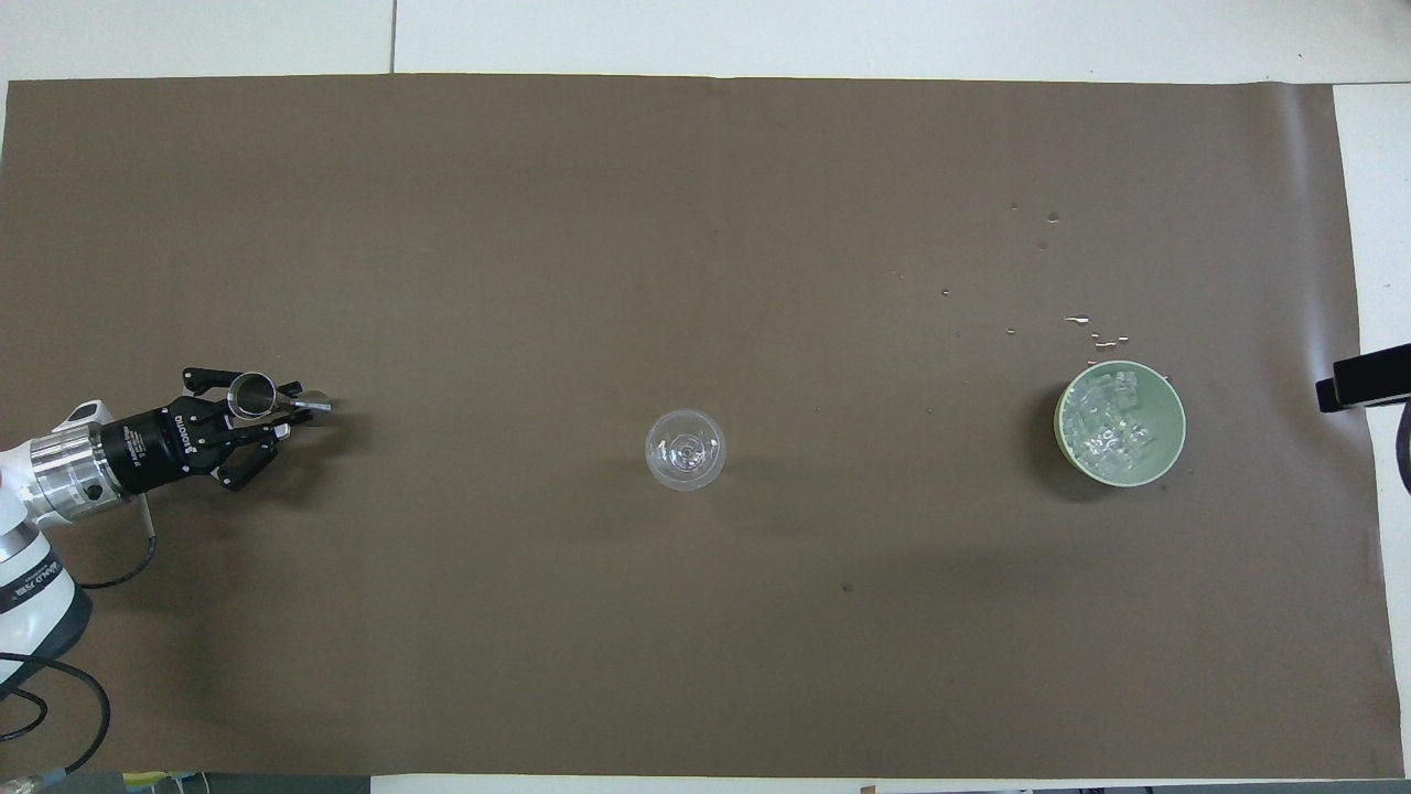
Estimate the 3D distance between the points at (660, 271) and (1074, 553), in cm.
56.4
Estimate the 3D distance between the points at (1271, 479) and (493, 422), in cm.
87.8
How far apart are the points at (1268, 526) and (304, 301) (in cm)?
112.5
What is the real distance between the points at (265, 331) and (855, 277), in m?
0.69
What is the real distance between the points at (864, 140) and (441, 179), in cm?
50.2
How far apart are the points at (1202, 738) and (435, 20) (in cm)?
120.0
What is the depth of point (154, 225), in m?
0.88
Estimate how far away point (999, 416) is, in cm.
85.1
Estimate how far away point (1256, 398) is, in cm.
85.0
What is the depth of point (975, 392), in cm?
85.3
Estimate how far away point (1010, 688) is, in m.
0.82
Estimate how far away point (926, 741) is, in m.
0.81
